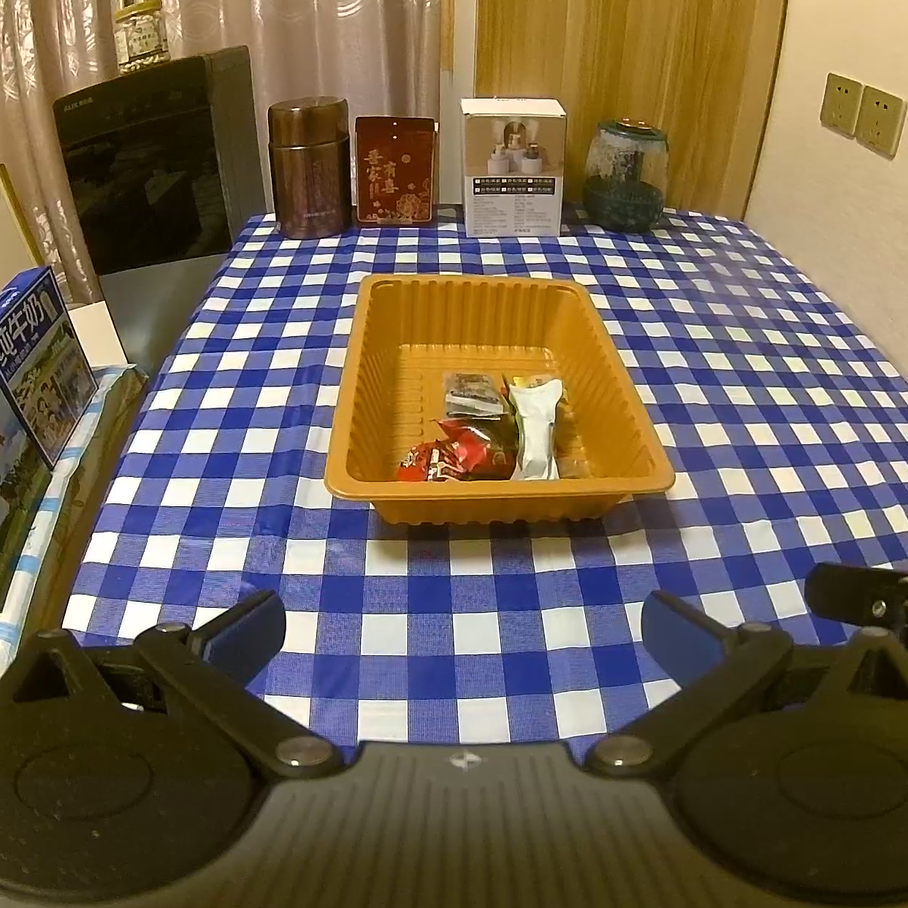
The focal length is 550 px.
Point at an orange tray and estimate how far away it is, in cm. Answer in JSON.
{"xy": [419, 328], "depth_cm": 51.4}
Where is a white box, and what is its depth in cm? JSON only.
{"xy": [513, 139], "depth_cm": 61.4}
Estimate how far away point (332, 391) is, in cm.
47.0
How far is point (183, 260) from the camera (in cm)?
87.2
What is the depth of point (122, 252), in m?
0.837
